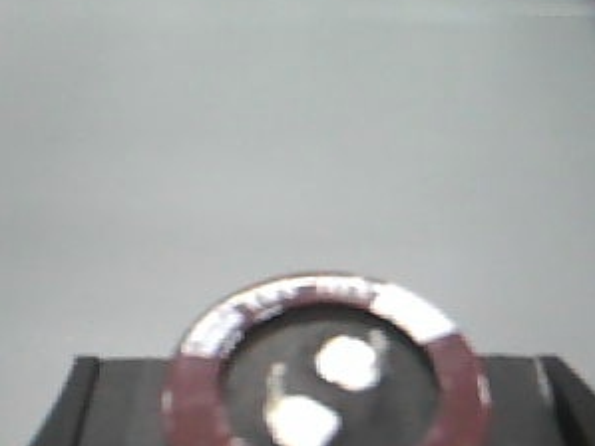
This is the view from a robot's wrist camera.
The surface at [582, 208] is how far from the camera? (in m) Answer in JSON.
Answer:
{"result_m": 1.7}
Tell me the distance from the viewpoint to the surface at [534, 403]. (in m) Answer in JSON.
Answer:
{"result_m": 0.1}
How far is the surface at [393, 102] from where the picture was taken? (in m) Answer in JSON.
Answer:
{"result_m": 1.9}
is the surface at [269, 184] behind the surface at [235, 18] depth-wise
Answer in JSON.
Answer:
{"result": false}
